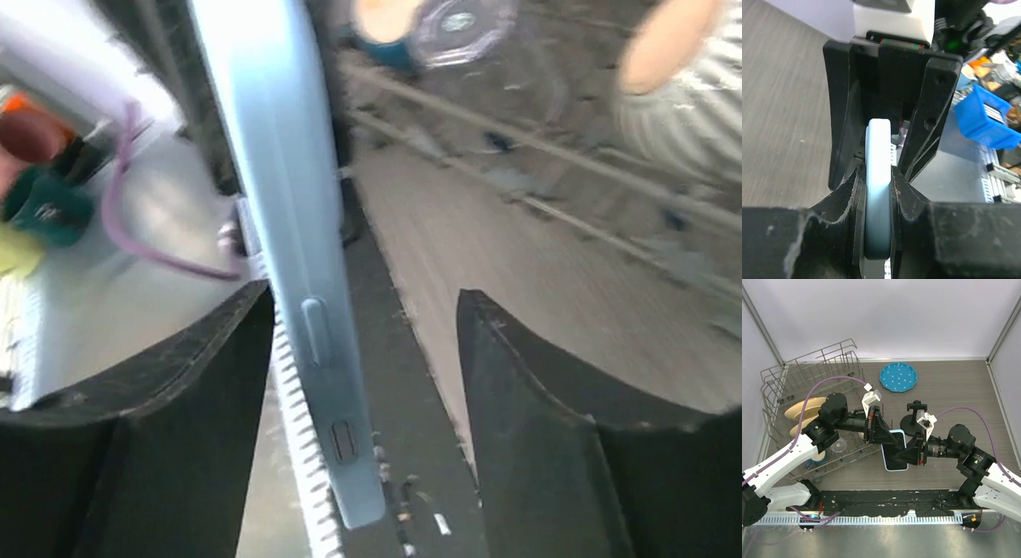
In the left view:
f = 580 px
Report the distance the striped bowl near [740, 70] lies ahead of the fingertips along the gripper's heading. ~4.6 in
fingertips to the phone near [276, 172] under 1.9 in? no
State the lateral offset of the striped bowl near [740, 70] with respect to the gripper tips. 5.9 in right
